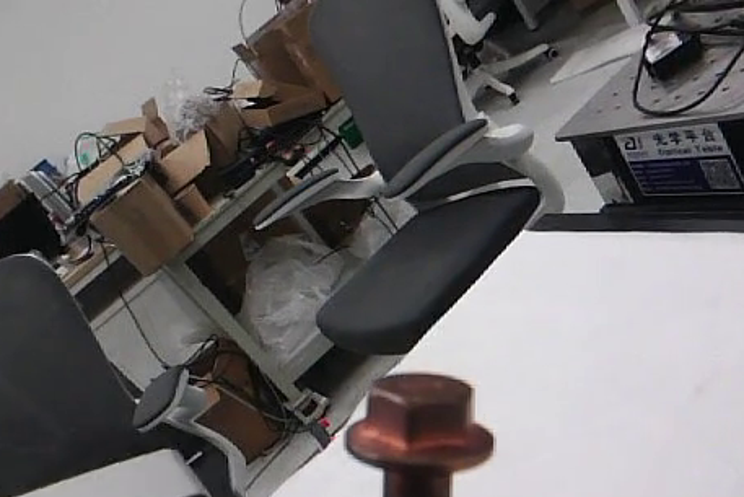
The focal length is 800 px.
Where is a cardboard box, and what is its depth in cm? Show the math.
Position in the image: (142, 220)
Endpoints: (119, 249), (173, 202)
Span in pixels = sqrt((173 - 119)**2 + (249 - 202)**2) = 72 px
Actual span ~ 17.9 cm
Distance = focal length * actual span / span in pixels = 800 * 17.9 / 72 = 198.9 cm
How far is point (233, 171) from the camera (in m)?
2.20
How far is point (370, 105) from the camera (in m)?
1.68
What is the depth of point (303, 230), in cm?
266.7
